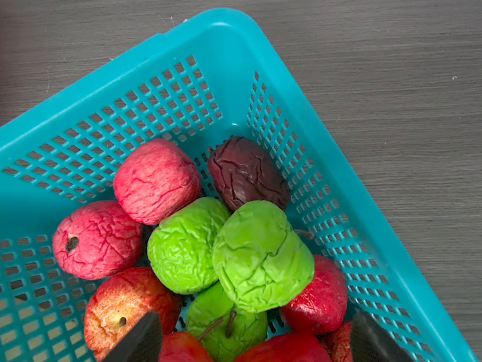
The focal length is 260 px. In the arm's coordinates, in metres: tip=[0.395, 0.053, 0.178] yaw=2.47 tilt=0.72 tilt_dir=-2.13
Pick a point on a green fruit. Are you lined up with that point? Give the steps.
Green fruit: at (178, 249)
Going straight down, the gripper lands at: (276, 291)
Error right in the image ≈ -0.073 m
Error up in the image ≈ 0.023 m
Image right, in the arm's axes = (cos(yaw), sin(yaw)) = (cos(2.47), sin(2.47)) = (-0.783, 0.622)
Image up, in the arm's axes = (-sin(yaw), cos(yaw)) = (-0.622, -0.783)
Move = error right * image right + error up * image up = -0.073 * (-0.783, 0.622) + 0.023 * (-0.622, -0.783) = (0.043, -0.063) m
Goal = tip + move = (0.395, 0.053) + (0.043, -0.063) = (0.438, -0.010) m
Distance to move = sqrt(0.043^2 + (-0.063)^2) = 0.076 m
Lined up (within 0.02 m)? 0.076 >= 0.02, so no
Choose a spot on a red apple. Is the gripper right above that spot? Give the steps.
Red apple: at (132, 294)
Going straight down, the gripper lands at: (276, 291)
Error right in the image ≈ -0.110 m
Error up in the image ≈ -0.009 m
Image right, in the arm's axes = (cos(yaw), sin(yaw)) = (cos(2.47), sin(2.47)) = (-0.783, 0.622)
Image up, in the arm's axes = (-sin(yaw), cos(yaw)) = (-0.622, -0.783)
Move = error right * image right + error up * image up = -0.110 * (-0.783, 0.622) + (-0.009) * (-0.622, -0.783) = (0.092, -0.061) m
Goal = tip + move = (0.395, 0.053) + (0.092, -0.061) = (0.487, -0.008) m
Distance to move = sqrt(0.092^2 + (-0.061)^2) = 0.110 m
Lined up (within 0.02 m)? 0.110 >= 0.02, so no
